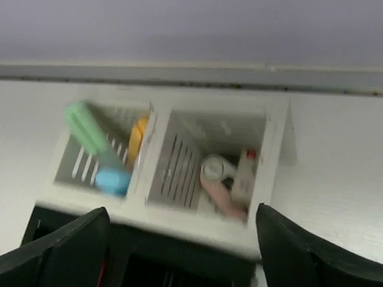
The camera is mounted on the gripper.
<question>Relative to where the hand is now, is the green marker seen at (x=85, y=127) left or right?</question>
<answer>left</answer>
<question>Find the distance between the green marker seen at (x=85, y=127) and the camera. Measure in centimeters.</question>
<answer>The camera is 25.2 cm from the green marker seen at (x=85, y=127).</answer>
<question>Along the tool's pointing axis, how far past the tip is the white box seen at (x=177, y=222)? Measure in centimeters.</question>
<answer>2.8 cm along the approach axis.</answer>
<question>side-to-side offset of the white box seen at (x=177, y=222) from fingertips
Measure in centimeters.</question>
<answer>It's 0.5 cm to the left.</answer>
